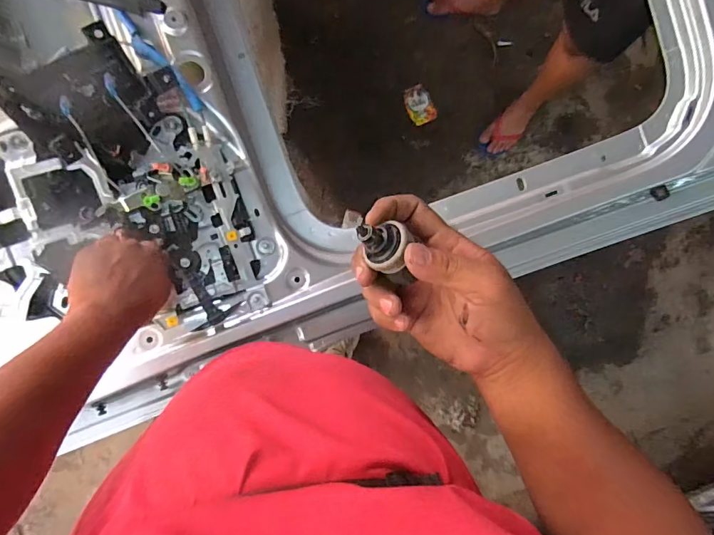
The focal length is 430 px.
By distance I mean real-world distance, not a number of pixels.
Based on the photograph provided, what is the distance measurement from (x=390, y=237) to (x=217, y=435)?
18.4cm

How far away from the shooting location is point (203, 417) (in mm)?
331

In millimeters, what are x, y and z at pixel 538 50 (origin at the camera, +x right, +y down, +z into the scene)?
(705, -841, 1689)

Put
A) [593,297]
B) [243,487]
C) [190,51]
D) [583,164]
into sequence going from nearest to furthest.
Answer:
[243,487], [190,51], [583,164], [593,297]

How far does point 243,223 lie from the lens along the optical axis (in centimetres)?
61.7

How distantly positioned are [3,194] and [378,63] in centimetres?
136.6

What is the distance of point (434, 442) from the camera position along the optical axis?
1.075 ft

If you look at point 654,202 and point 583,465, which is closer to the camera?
point 583,465

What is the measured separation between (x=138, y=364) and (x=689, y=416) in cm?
185.2

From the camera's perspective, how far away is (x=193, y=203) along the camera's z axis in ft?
1.980

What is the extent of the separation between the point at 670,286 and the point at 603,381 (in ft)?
1.332

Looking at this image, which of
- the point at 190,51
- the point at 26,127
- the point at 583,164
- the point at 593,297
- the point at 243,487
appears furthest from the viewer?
the point at 593,297

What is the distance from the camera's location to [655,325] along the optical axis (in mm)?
1524

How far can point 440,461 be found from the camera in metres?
0.313

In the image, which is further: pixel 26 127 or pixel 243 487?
pixel 26 127

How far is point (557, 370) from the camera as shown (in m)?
0.332

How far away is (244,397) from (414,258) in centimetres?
17.0

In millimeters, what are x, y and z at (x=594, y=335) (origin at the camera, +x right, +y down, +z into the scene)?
(819, 236, 1487)

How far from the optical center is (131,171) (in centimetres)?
58.5

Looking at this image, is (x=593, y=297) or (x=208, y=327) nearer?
(x=208, y=327)

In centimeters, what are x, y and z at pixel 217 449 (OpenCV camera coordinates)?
(-9.4, 12.3, 29.3)

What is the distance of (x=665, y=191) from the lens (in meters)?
0.633

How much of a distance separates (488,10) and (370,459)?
1.564 m
